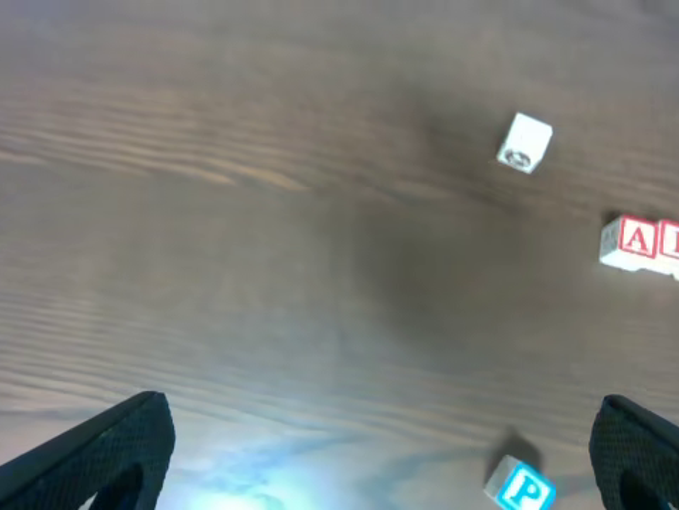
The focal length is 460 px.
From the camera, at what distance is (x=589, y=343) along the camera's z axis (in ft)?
1.10

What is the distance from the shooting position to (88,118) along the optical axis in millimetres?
405

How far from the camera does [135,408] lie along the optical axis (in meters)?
0.09

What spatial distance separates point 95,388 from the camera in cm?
34.1

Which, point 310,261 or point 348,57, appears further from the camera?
point 348,57

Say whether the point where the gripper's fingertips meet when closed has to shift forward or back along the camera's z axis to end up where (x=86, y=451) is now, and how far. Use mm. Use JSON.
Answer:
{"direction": "back", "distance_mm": 22}

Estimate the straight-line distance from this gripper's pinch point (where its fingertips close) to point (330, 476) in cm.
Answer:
25.2

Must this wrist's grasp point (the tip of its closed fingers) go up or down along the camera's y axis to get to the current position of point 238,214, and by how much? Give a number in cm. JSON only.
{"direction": "up", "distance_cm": 6.6}

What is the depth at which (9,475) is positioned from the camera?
64 mm

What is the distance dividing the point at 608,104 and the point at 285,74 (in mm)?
293

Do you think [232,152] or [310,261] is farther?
[232,152]

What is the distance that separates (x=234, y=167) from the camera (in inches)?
15.25

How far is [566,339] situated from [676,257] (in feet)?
0.33

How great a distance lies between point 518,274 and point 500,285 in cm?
1.8

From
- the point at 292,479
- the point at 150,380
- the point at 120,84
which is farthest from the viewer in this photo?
the point at 120,84

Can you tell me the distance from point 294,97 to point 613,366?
0.34 meters

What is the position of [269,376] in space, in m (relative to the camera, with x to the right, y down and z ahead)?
(-0.050, 0.088, 0.338)

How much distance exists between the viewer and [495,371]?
33.2 centimetres

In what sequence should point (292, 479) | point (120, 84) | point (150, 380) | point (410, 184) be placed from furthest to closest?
1. point (120, 84)
2. point (410, 184)
3. point (150, 380)
4. point (292, 479)

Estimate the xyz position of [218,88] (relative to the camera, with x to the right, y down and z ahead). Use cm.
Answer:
(-10.4, -14.5, 41.0)

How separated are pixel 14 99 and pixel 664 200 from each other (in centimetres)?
55.9

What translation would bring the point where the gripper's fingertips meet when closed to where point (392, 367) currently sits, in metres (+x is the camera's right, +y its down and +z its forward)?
(0.032, 0.049, 0.241)

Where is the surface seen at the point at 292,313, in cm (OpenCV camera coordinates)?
(-3.5, 4.4, 35.1)

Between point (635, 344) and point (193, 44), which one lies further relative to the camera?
point (193, 44)

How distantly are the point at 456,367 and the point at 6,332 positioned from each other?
1.086 ft

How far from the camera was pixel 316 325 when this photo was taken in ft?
1.14

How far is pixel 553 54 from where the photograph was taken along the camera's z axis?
41.1 centimetres
